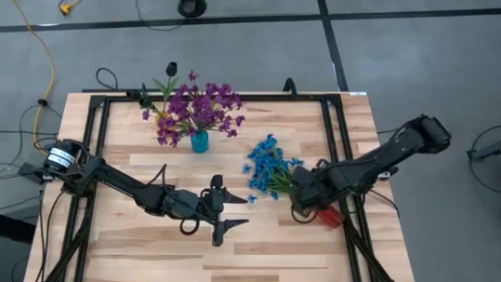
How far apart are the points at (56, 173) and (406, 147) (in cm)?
79.2
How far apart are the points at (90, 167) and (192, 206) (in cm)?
24.8
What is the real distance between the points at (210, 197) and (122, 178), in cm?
21.9
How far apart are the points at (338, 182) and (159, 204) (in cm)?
44.3
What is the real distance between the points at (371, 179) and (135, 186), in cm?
67.5
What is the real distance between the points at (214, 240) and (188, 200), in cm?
13.2
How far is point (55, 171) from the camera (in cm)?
66.4
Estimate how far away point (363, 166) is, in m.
0.695
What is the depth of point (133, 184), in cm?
72.7
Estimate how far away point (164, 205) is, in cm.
74.1
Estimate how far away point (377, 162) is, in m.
0.685
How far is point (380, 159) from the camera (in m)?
0.684
